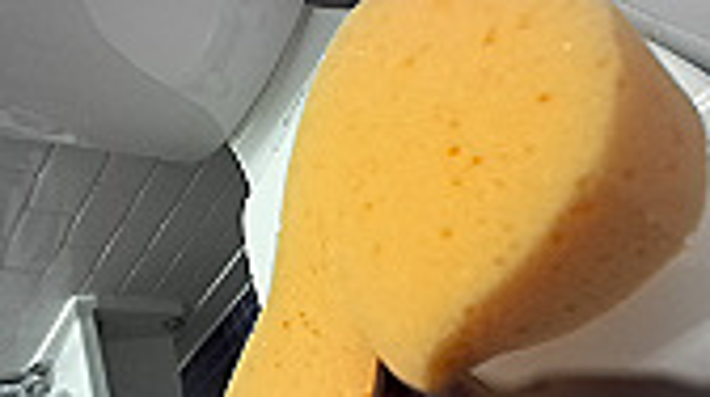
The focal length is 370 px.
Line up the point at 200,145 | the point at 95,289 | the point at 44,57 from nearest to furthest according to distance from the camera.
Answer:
the point at 44,57, the point at 200,145, the point at 95,289

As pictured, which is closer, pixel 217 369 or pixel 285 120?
pixel 285 120

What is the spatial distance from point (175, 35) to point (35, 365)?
0.832 m

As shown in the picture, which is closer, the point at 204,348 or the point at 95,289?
the point at 95,289

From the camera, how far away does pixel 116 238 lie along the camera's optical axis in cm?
75.4

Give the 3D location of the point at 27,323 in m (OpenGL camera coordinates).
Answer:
(-0.678, -0.260, -0.782)

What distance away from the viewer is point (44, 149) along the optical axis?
57.0cm

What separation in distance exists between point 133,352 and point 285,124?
0.819m

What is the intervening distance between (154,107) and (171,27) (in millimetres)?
94

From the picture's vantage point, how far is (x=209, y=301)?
3.464ft

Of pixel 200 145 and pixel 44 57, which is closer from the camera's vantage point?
pixel 44 57

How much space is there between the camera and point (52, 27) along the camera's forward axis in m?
0.334

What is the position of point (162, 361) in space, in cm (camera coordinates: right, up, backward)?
(-47.9, -42.0, -96.6)

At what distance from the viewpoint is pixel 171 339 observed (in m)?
1.017

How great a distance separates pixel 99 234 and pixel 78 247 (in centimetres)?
4.5

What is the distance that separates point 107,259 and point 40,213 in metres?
0.179

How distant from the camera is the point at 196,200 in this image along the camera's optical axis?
0.795 metres

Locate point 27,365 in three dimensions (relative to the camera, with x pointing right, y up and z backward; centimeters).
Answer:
(-74.8, -38.6, -86.2)

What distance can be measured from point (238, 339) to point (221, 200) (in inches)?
18.61

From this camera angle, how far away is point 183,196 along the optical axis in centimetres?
76.8

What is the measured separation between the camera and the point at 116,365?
2.901 ft

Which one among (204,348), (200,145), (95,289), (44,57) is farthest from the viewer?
(204,348)

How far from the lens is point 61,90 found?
1.223ft
